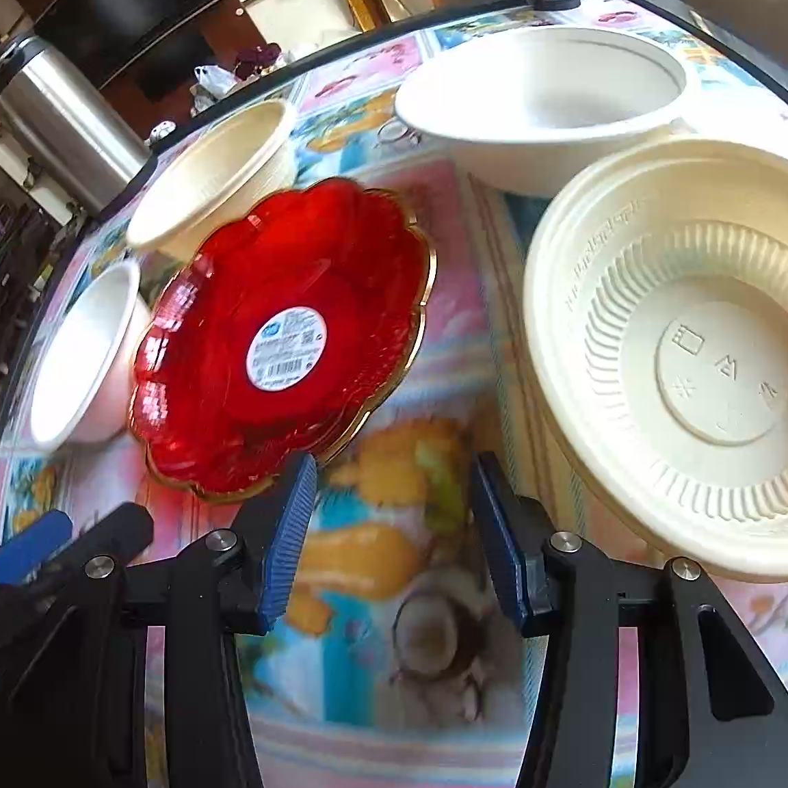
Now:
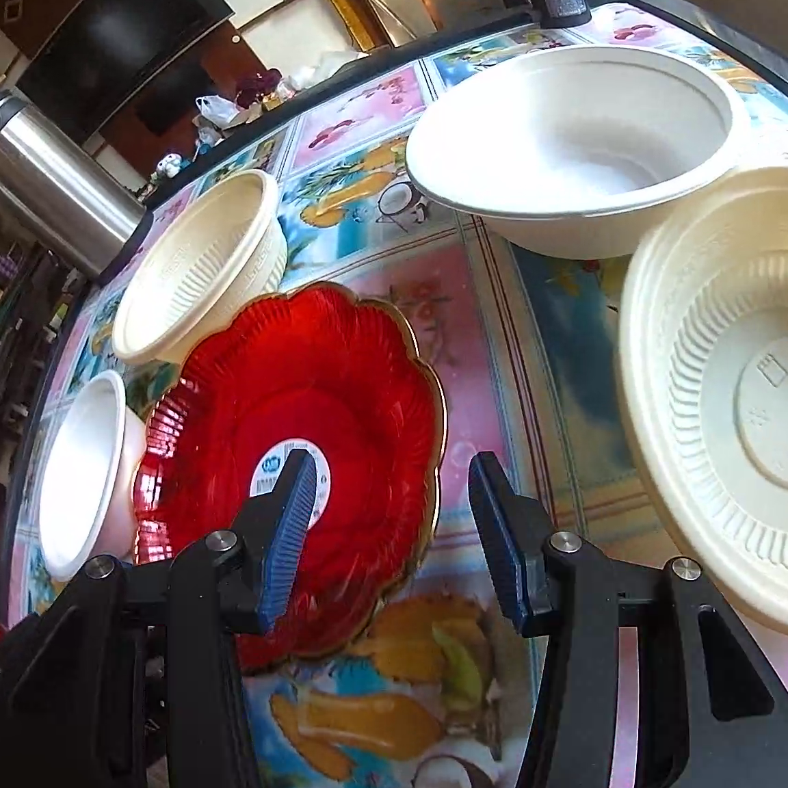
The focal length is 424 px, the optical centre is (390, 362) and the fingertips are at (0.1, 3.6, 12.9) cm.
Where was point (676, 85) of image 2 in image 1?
[644, 62]
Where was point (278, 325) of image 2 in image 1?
[289, 213]
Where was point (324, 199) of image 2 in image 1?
[329, 133]
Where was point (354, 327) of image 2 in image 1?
[359, 212]
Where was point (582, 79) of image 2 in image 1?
[564, 54]
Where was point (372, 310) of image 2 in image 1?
[377, 197]
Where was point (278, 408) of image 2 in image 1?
[282, 283]
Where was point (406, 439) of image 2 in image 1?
[397, 297]
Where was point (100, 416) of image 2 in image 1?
[107, 305]
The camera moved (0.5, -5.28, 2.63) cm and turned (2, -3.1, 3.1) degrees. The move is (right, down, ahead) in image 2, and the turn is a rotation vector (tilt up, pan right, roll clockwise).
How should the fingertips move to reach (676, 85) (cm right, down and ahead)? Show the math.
Match in image 1: (644, 62)
Lens distortion: too large to triangulate
Depth ~ 12.8 cm
Right of the camera ~ 13.1 cm
Down from the camera ~ -12.7 cm
Offset = (right, down, depth) - fingertips = (13.1, -12.7, 12.8) - (0.1, 3.6, 12.9) = (13.0, -16.3, -0.1) cm
Is that point where the fingertips would close? no
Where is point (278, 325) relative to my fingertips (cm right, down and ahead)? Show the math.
Match in image 1: (289, 213)
Lens distortion: too large to triangulate
Depth ~ 18.8 cm
Right of the camera = (x - centre x) * depth / focal length = (278 - 390) * 18.8 / 424 = -5.0 cm
Down from the camera = (y - centre y) * depth / focal length = (325 - 362) * 18.8 / 424 = -1.6 cm
Offset = (right, down, depth) - fingertips = (-5.0, -1.6, 18.8) - (0.1, 3.6, 12.9) = (-5.1, -5.2, 5.9) cm
Is that point where the fingertips would close? no
